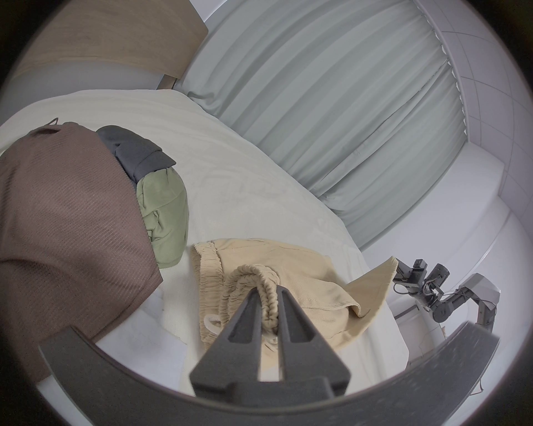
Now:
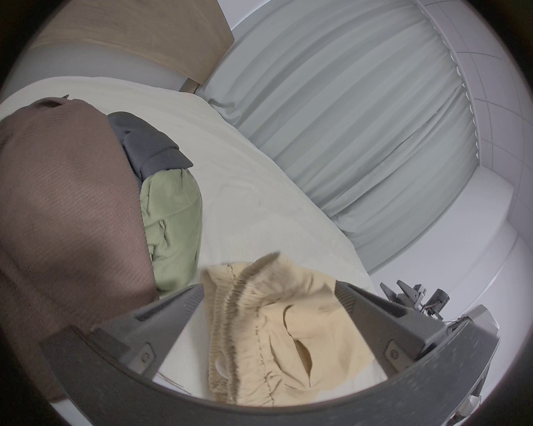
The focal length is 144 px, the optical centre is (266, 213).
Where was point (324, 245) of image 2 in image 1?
[308, 223]
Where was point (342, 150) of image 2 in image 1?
[325, 130]
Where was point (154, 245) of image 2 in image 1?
[151, 230]
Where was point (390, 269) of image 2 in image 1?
[381, 244]
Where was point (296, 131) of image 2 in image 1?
[277, 116]
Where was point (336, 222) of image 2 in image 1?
[324, 201]
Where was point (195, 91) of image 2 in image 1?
[173, 86]
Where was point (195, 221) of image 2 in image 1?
[181, 209]
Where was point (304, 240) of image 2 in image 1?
[287, 219]
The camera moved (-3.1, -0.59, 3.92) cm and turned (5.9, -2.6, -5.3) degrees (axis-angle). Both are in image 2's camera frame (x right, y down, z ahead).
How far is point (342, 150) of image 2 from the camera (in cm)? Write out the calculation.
Match in image 1: (325, 130)
Lens distortion: too large to triangulate
Depth ≈ 97.2 cm
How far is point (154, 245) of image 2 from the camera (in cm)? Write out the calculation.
Match in image 1: (151, 230)
Lens distortion: too large to triangulate
Depth ≈ 10.1 cm
